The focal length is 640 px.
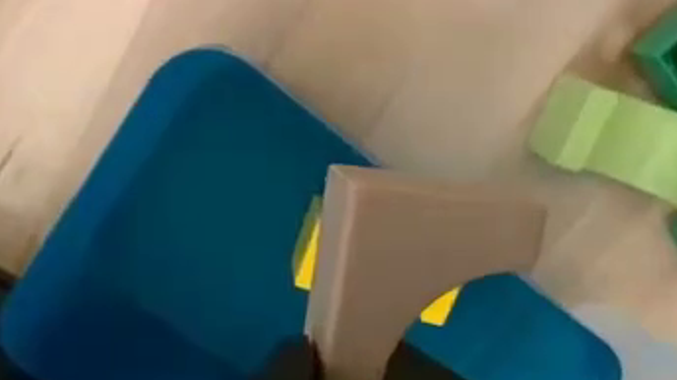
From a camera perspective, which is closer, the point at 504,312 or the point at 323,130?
the point at 323,130

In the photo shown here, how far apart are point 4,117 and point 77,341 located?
9.2 centimetres

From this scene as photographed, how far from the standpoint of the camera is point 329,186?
10.0 cm

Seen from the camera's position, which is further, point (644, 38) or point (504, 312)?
point (504, 312)

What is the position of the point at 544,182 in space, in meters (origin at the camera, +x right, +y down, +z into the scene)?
(0.082, -0.002, 0.268)

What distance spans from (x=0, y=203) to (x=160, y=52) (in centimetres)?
9.2

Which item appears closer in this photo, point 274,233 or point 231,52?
point 231,52

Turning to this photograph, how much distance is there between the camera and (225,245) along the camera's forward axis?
26.1cm

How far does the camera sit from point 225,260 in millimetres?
263

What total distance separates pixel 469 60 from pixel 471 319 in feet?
0.358

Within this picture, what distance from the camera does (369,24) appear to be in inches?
9.54

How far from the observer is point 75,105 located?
0.787 ft

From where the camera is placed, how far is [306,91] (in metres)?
0.248

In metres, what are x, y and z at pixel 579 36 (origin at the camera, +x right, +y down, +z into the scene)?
(0.087, -0.055, 0.251)

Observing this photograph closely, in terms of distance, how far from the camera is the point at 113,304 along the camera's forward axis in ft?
0.838

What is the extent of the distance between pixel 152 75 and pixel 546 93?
0.490 feet

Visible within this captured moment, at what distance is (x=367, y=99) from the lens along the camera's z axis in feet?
0.822
